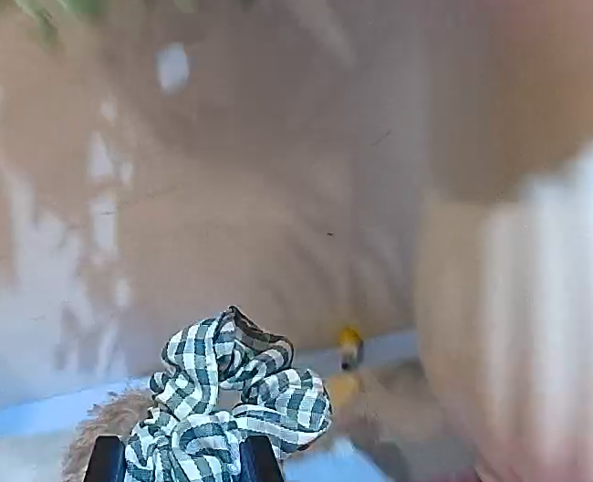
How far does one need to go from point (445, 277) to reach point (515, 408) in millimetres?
35

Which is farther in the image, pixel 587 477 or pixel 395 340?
pixel 395 340

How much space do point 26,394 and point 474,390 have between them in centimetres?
26.8

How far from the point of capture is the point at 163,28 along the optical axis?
195 mm

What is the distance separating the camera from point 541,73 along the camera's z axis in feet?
0.323

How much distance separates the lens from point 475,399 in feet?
0.430

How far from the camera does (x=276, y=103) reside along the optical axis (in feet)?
0.699

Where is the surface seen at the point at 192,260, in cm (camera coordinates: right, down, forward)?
(-4.7, 0.9, 25.1)

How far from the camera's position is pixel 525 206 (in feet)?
0.356

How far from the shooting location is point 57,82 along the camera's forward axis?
20.3cm

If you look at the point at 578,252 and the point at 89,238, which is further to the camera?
the point at 89,238

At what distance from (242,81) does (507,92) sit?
124 mm

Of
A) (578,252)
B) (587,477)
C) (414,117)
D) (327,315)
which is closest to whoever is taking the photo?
(578,252)

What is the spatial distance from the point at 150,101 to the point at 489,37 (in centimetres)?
14.7

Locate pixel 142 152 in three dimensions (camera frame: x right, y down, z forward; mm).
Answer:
(-62, -37, 222)

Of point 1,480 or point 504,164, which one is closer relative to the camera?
point 504,164

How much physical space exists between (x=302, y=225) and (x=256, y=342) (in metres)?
0.083

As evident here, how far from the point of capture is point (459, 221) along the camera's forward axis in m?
0.123

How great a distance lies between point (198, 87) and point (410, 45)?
0.082 metres

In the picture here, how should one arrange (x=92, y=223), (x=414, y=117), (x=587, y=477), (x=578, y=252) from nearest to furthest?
(x=578, y=252) → (x=587, y=477) → (x=414, y=117) → (x=92, y=223)

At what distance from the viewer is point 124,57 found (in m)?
0.200

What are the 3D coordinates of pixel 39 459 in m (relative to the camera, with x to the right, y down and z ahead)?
(-0.124, 0.108, 0.241)

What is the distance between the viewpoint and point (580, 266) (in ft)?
0.347
